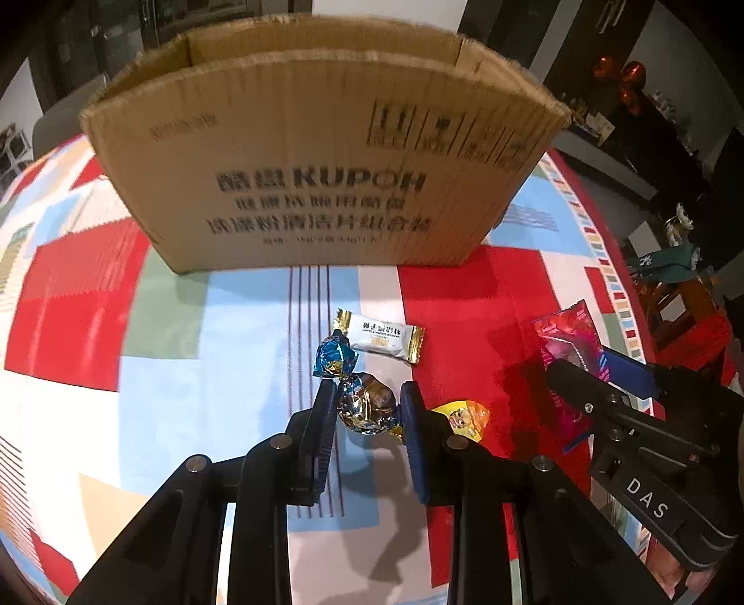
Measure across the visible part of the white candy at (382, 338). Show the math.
Real size ≈ 5.7 cm
Edges: (335, 327), (421, 347)
Size in pixels = √((421 − 335)² + (347 − 327)²) = 88 px
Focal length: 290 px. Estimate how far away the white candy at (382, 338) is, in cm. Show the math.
Depth = focal length × real size ÷ size in pixels = 290 × 5.7 ÷ 88 = 18.8 cm
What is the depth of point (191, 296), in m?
0.181
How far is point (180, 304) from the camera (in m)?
0.177
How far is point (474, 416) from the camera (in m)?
0.160
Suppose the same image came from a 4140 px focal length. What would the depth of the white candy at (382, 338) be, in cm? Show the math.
Depth = focal length × real size ÷ size in pixels = 4140 × 5.7 ÷ 88 = 268.2 cm
